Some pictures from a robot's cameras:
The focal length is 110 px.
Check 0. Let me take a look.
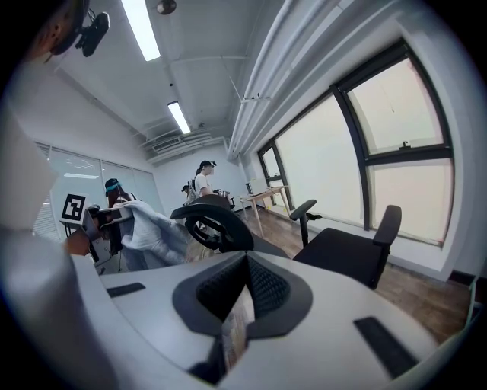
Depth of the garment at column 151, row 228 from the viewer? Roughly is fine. Approximately 0.2 meters
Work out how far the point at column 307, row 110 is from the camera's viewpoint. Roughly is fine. Approximately 1.3 meters
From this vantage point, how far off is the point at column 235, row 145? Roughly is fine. Approximately 2.7 meters
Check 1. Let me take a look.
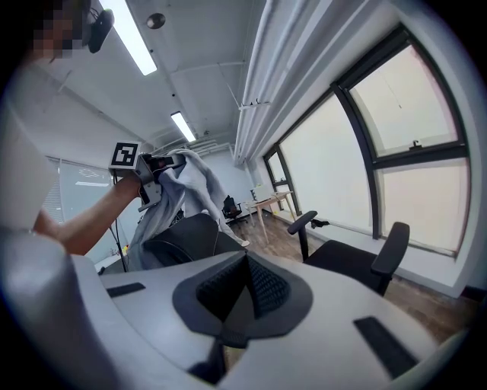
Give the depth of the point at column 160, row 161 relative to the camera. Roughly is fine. Approximately 0.2 meters
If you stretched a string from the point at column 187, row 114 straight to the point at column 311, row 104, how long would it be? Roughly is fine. Approximately 2.7 meters
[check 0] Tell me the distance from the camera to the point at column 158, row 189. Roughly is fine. Approximately 3.5 meters
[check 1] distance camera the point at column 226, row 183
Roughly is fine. Approximately 4.0 meters
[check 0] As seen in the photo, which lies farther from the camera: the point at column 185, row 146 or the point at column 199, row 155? The point at column 199, row 155
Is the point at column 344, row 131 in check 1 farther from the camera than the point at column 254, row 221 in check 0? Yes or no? No
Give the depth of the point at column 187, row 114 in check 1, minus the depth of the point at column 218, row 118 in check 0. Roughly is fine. -0.8 meters
